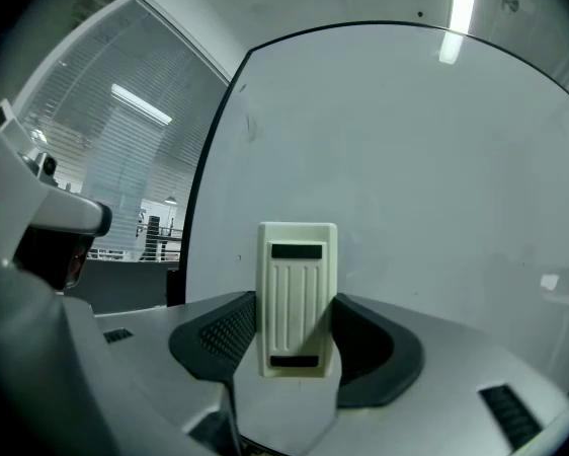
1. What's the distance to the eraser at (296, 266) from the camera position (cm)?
9 cm
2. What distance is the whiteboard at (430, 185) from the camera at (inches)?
4 in
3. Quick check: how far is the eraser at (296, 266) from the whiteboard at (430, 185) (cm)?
14 cm
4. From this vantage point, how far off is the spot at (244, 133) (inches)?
8 in
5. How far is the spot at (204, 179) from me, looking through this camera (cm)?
23 cm
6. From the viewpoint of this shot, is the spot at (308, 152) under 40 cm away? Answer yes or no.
yes
